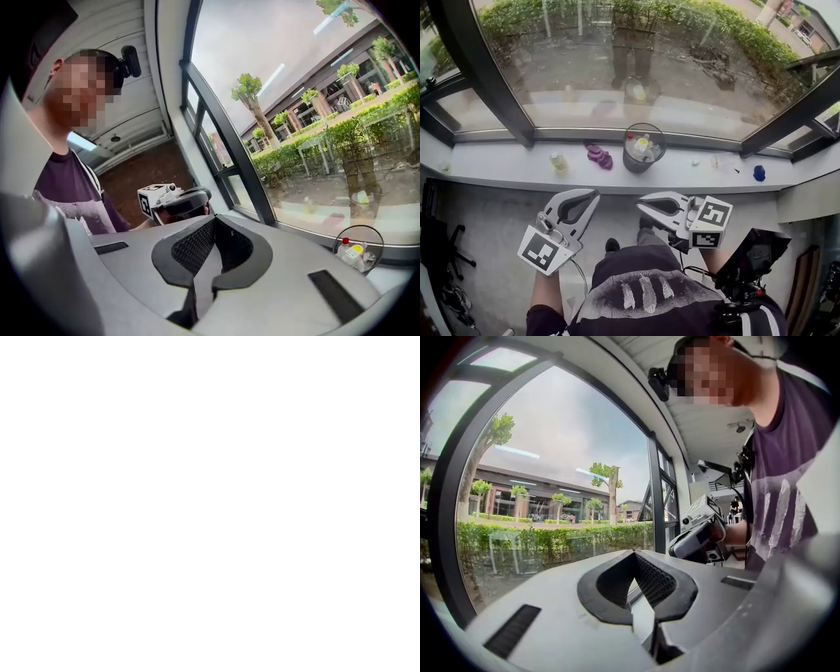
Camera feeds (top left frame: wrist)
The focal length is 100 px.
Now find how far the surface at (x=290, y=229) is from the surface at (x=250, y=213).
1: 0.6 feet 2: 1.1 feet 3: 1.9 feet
3: 1.9 feet
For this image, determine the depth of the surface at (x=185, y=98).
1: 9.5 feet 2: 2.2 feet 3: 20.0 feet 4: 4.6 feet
4: 4.6 feet
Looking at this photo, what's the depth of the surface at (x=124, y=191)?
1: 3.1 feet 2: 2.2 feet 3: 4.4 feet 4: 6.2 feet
4: 6.2 feet
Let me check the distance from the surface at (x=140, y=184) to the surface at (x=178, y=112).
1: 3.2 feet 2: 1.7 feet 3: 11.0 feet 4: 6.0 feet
4: 6.0 feet
